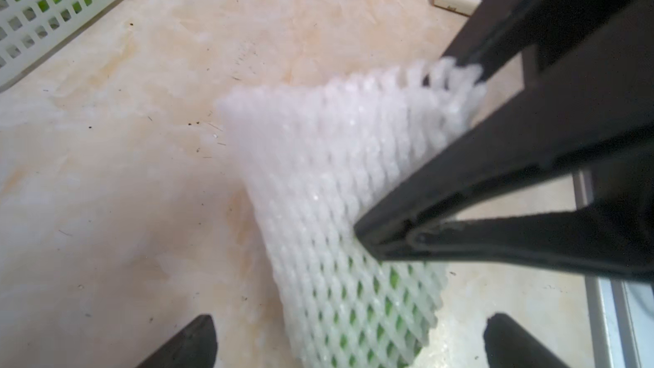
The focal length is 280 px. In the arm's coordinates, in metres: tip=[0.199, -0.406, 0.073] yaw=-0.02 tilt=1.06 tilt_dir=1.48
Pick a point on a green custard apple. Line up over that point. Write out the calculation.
Green custard apple: at (374, 314)
Spot straight below the gripper: (350, 329)
Error right in the picture ≈ 0.008 m
Error up in the picture ≈ 0.004 m
Picture right, in the arm's axes = (cos(yaw), sin(yaw)) = (cos(-0.02), sin(-0.02)) = (1.000, -0.020)
Picture up, in the arm's axes = (-sin(yaw), cos(yaw)) = (0.020, 1.000)
Move = error right × picture right + error up × picture up = 0.008 × (1.000, -0.020) + 0.004 × (0.020, 1.000) = (0.008, 0.004) m
New position = tip + move = (0.199, -0.406) + (0.008, 0.004) = (0.207, -0.402) m
Distance to move = √(0.008² + 0.004²) = 0.009 m
Already lined up (within 0.02 m)? 0.009 < 0.02, so yes
